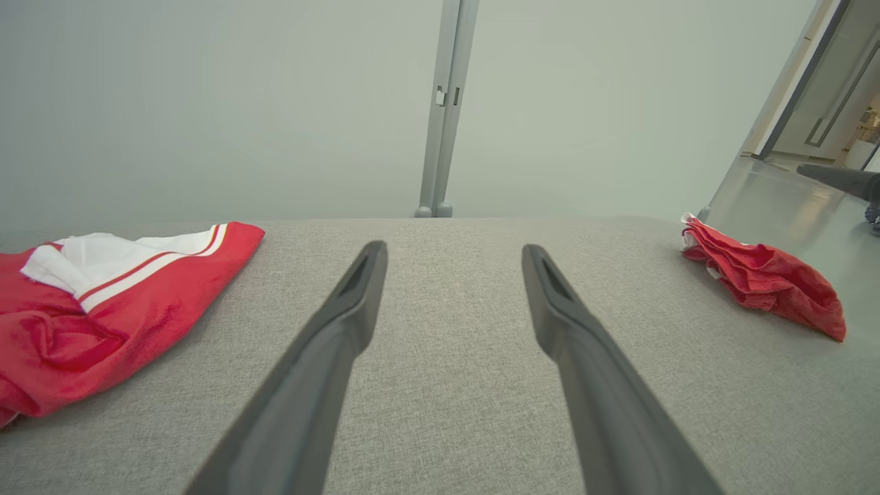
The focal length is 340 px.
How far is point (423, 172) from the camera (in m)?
0.71
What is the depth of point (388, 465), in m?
0.18
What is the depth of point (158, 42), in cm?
48.3
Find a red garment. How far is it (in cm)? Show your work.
Pixel: (774, 284)
Edge pixels: (751, 307), (775, 248)
Apparent size = √((775 - 751)² + (307 - 248)²) = 64 px
True size ≈ 6.7 cm
Depth = focal length · true size / apparent size = 340 · 6.7 / 64 = 35.6 cm
